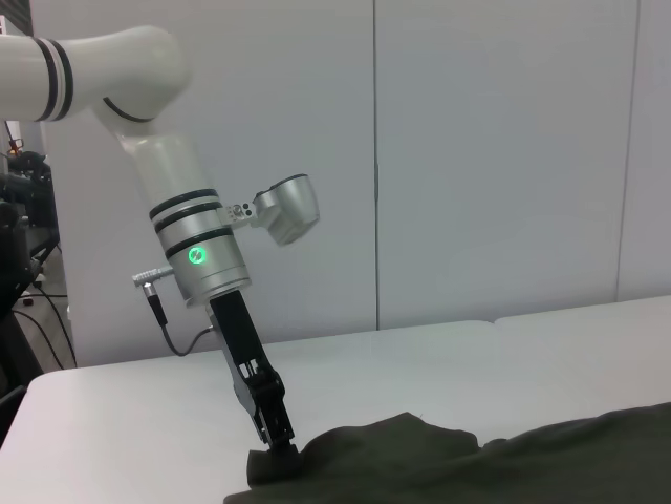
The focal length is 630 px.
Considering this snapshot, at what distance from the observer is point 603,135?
92.7 centimetres

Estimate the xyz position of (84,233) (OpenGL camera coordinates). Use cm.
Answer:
(-31.6, 2.6, -78.7)

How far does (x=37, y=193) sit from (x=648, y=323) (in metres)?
1.269

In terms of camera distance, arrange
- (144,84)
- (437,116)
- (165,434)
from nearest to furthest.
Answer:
(144,84)
(165,434)
(437,116)

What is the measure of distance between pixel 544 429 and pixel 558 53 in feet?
1.748

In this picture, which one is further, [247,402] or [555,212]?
[555,212]

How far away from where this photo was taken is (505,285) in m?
0.940

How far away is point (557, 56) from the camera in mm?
879

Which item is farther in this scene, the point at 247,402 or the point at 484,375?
the point at 484,375

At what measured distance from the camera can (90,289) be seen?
0.806 metres

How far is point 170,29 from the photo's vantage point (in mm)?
738

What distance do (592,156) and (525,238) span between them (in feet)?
0.500

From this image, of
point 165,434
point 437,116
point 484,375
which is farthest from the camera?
point 437,116

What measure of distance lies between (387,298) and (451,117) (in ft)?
0.864

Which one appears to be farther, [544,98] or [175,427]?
[544,98]

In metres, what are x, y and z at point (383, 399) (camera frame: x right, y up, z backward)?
(0.044, -0.152, -0.668)

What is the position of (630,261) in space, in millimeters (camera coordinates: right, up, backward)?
(446, -11, -988)

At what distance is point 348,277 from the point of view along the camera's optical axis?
872 millimetres

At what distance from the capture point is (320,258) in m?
0.856

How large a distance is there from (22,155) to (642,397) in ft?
5.040

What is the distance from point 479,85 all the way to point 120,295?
546 mm

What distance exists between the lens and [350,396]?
0.679 metres

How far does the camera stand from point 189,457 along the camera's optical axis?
0.580 m
